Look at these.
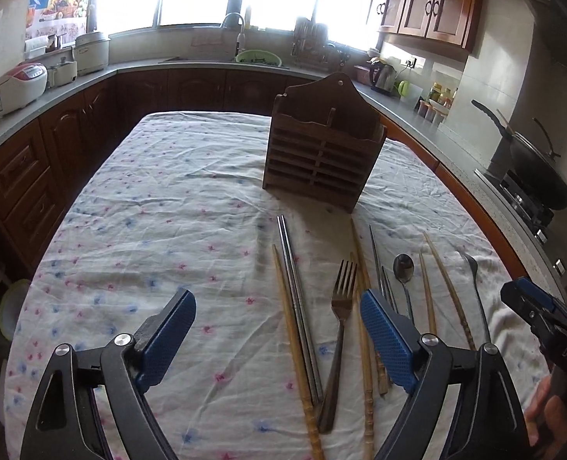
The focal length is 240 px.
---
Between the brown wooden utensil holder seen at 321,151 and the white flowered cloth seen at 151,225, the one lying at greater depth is the brown wooden utensil holder.
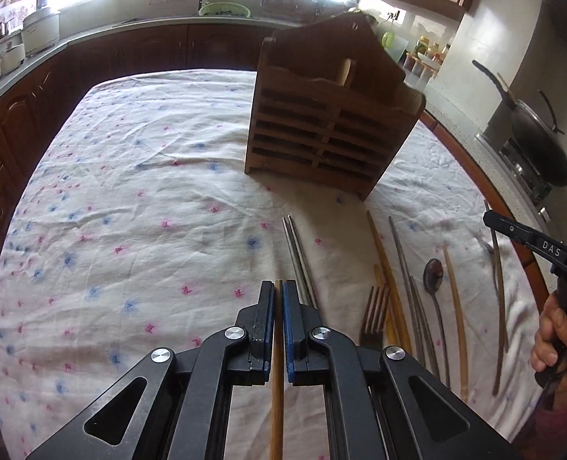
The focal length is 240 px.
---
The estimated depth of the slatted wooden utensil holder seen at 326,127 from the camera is 197 mm.
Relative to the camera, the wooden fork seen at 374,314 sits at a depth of 184 mm.
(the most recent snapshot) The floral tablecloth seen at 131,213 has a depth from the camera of 185 mm.
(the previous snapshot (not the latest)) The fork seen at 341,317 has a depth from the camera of 224 mm.
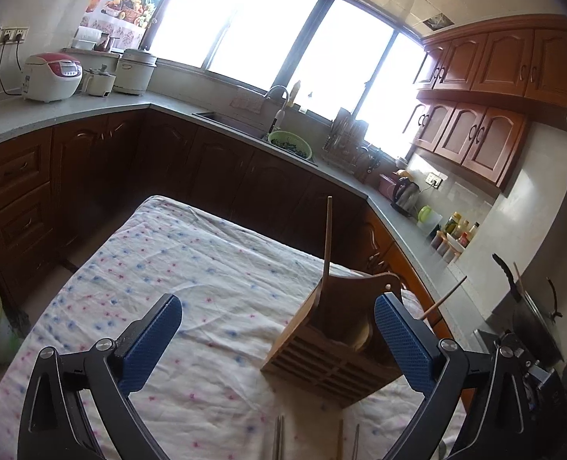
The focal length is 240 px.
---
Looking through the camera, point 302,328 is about 232 mm away.
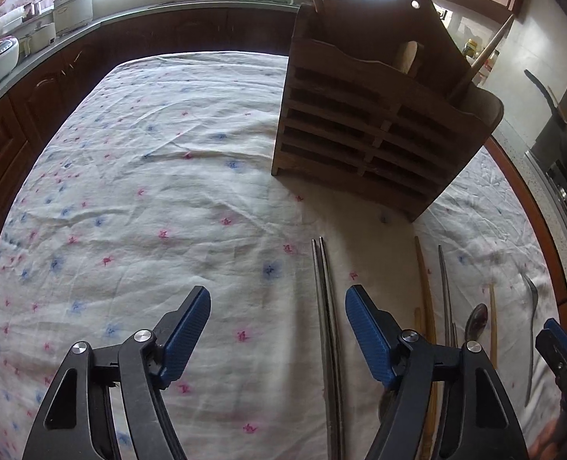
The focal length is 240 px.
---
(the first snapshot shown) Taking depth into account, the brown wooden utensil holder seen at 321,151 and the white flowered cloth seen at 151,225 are 234 mm apart.
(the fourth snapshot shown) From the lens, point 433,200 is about 176 mm away.
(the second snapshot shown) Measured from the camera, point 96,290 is 139 mm away.
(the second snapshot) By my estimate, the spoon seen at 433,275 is 209 mm from the camera.
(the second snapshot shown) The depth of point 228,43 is 946 mm.
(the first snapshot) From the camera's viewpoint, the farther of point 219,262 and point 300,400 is point 219,262.
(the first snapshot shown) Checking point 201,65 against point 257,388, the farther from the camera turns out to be point 201,65.
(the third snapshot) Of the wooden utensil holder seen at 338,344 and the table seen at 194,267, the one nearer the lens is the wooden utensil holder.
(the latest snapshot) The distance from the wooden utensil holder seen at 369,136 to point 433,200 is 84 mm.
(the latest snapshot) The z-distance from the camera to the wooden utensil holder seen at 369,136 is 149 mm.
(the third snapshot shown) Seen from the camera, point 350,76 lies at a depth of 1672 mm.
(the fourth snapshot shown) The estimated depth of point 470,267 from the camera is 187 mm.
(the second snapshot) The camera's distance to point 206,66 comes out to 1023 mm.
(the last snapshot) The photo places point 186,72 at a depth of 288 mm.
